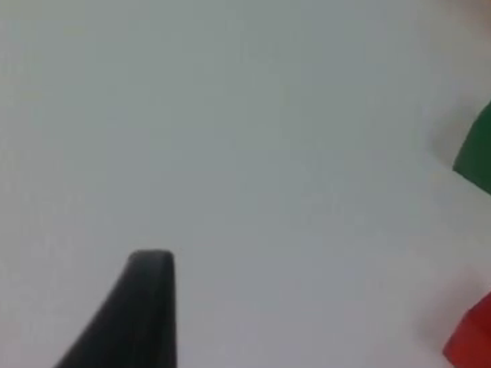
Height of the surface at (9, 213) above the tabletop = 0 cm
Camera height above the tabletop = 42 cm
